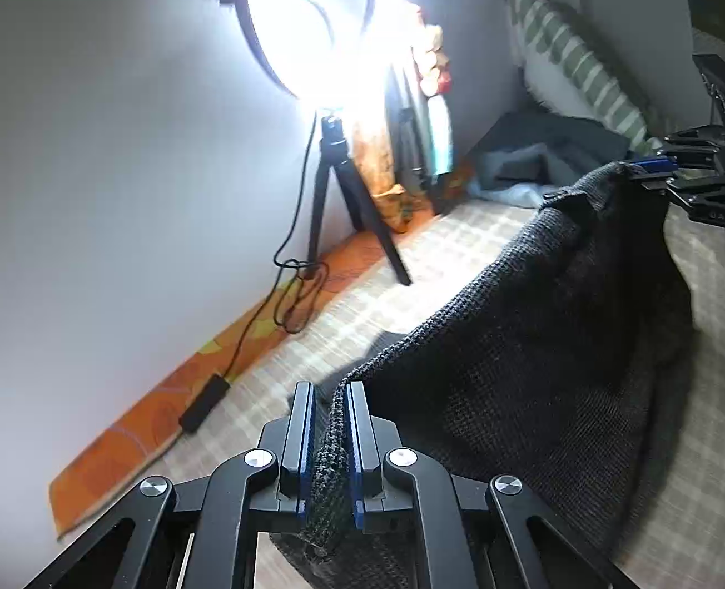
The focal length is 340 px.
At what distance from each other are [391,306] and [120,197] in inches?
11.53

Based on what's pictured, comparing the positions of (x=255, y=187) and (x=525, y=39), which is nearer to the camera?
(x=255, y=187)

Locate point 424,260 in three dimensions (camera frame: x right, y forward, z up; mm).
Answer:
(77, 418, 42)

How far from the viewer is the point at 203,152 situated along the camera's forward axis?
0.275 meters

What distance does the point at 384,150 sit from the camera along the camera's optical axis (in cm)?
42.3

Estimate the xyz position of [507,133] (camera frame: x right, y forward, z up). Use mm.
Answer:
(233, 463, 252)

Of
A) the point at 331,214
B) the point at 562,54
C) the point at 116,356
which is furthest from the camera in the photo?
the point at 562,54

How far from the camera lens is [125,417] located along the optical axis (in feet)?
1.034

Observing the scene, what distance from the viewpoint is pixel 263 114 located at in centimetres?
29.6

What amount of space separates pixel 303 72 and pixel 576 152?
1.494 feet

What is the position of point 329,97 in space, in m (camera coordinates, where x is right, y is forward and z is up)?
(-0.027, 0.286, 0.187)

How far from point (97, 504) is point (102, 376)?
0.493 feet

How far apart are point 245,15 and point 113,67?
0.132 meters

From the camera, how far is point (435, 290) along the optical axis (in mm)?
377

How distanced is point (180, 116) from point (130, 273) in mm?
155

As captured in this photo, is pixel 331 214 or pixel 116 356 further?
pixel 331 214

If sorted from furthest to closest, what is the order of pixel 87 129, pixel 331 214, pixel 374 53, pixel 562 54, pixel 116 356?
pixel 562 54 > pixel 331 214 > pixel 374 53 > pixel 116 356 > pixel 87 129

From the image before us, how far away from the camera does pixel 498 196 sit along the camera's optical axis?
478mm

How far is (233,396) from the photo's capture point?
0.315m

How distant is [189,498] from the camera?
0.060 metres

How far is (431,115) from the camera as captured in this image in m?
0.392

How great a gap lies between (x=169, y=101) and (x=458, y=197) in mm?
430
